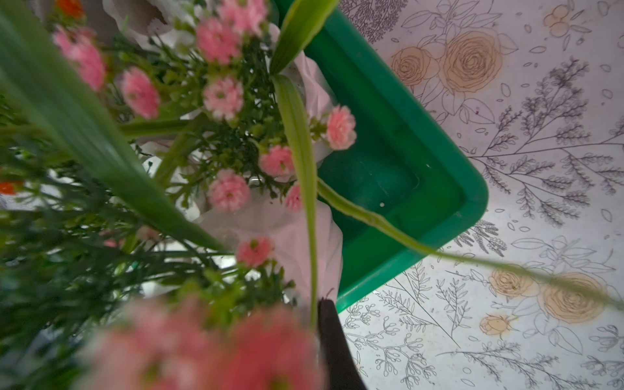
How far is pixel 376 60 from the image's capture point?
0.396 ft

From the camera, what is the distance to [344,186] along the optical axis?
7.70 inches

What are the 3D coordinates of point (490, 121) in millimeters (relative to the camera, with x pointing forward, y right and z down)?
(162, 136, -48)

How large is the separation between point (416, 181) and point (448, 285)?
90 mm

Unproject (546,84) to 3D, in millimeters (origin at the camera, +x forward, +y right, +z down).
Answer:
(151, 165, -69)

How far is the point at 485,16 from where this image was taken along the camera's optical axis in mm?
154

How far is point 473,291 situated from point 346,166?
146 mm

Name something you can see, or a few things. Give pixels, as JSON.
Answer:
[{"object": "pot", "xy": [290, 236]}]

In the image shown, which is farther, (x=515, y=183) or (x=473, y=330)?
(x=473, y=330)

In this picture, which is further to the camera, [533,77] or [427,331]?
[427,331]

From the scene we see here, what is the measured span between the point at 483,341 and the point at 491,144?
0.157m

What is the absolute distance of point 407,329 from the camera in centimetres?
20.4

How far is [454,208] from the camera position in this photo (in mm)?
124

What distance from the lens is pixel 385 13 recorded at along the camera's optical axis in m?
0.169

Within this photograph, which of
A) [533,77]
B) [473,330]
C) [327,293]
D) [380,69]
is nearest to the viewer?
[327,293]

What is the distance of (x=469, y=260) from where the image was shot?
18.1 cm

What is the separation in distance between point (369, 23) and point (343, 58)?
0.069 metres

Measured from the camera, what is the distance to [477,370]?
19.5 centimetres
